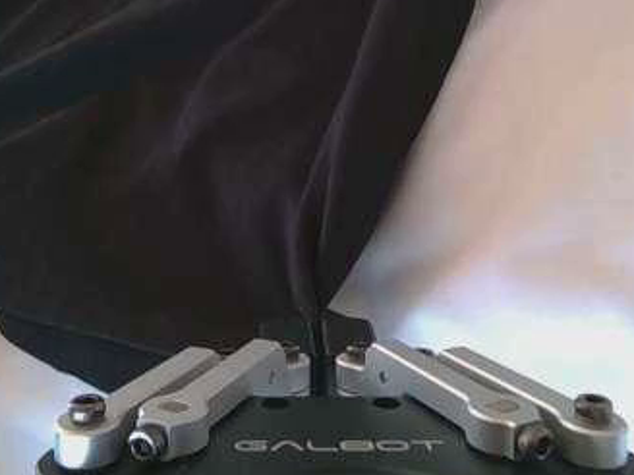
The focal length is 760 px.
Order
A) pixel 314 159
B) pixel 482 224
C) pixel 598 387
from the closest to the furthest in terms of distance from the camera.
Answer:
pixel 598 387, pixel 482 224, pixel 314 159

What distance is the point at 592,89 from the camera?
0.823 ft

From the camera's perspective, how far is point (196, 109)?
31.4 cm

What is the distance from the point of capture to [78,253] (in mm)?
286

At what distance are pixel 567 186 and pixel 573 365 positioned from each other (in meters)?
0.057

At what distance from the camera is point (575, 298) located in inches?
8.51

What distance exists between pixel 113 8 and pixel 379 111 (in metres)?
0.204

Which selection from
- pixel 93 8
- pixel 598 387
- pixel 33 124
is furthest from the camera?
pixel 93 8

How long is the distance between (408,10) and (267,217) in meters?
0.101

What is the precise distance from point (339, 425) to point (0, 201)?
0.235 metres

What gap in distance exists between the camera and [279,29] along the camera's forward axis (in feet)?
1.065

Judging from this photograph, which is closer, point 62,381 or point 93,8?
point 62,381

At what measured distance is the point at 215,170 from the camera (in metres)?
0.290

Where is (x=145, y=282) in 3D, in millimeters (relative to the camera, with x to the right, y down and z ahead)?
(-61, 16, 267)

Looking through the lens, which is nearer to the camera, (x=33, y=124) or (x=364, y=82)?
(x=364, y=82)

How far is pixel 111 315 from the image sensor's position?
0.265m

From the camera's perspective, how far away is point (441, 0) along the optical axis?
29.8 cm

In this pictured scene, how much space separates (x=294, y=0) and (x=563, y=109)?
0.137 metres

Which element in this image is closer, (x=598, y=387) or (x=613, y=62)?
(x=598, y=387)

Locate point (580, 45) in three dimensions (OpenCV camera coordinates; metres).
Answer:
(0.092, -0.068, 0.264)

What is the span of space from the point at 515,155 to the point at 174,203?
0.126m

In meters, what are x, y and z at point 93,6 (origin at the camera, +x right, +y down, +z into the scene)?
(-0.127, -0.131, 0.411)

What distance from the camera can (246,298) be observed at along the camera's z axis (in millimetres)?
251
